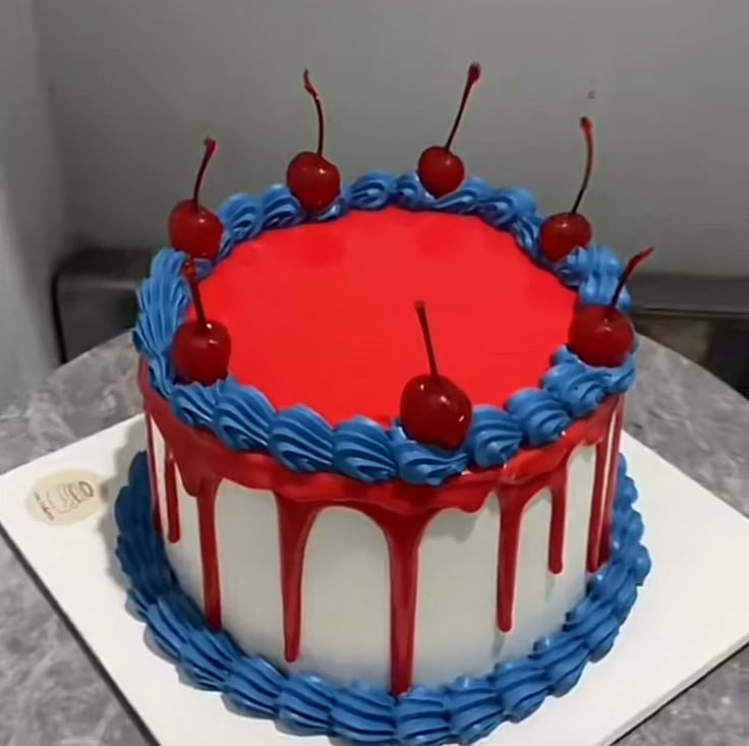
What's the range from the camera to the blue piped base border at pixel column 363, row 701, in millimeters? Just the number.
808
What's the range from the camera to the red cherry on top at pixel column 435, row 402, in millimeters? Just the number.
745
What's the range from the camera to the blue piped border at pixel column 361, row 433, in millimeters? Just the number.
757
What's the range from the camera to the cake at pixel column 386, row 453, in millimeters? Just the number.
756
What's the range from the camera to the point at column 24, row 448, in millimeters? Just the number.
965
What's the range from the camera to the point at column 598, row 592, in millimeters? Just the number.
859
